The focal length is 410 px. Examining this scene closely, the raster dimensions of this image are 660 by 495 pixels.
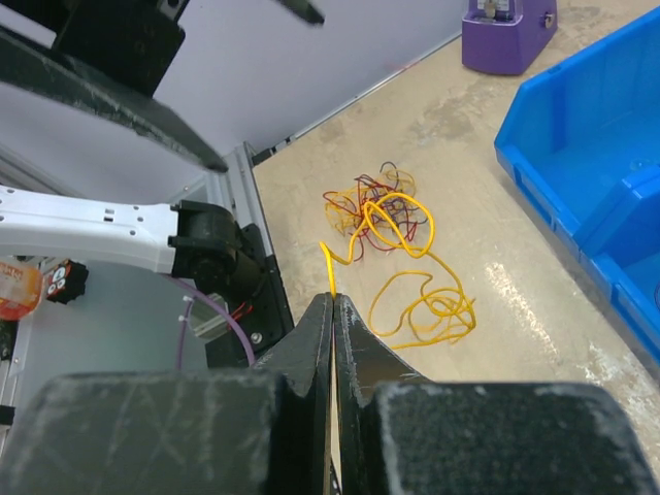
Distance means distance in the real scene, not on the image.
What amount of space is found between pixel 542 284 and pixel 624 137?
188mm

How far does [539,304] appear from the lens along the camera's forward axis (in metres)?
0.391

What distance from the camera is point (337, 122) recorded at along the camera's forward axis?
0.652 metres

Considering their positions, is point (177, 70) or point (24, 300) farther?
point (24, 300)

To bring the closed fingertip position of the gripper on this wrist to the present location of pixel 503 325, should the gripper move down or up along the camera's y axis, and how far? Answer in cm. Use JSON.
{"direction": "down", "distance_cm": 5.2}

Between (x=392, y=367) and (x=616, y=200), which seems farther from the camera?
(x=616, y=200)

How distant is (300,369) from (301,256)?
1.556 ft

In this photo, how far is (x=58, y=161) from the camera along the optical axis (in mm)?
649

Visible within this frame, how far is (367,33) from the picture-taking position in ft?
2.105

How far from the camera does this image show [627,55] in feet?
1.238

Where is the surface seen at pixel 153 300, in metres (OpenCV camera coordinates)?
(-0.289, 0.073, 0.630)

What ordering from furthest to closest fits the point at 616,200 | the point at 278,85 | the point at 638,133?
the point at 278,85
the point at 638,133
the point at 616,200

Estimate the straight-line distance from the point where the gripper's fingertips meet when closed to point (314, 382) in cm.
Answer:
8.0

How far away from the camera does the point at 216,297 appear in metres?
0.553

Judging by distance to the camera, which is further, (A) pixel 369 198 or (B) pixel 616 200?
(A) pixel 369 198

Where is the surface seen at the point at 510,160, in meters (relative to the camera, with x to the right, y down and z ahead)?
(0.178, -0.096, 0.416)

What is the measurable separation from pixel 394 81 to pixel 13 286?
0.752 metres

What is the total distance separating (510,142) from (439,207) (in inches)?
4.26

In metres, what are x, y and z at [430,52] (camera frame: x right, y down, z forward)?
(0.151, -0.330, 0.658)

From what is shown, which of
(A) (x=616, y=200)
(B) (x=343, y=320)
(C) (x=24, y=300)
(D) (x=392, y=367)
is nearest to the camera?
(D) (x=392, y=367)

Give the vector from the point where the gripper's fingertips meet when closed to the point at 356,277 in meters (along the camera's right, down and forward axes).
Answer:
(0.023, 0.012, 0.348)

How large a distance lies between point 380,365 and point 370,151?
536 millimetres

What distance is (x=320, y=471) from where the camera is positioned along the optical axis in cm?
6.5

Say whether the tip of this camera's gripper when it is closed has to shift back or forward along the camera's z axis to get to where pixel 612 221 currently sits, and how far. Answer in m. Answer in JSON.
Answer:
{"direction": "forward", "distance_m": 0.164}

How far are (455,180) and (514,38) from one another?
7.49 inches

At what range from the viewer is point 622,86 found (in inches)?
15.91

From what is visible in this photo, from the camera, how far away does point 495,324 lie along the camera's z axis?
15.78 inches
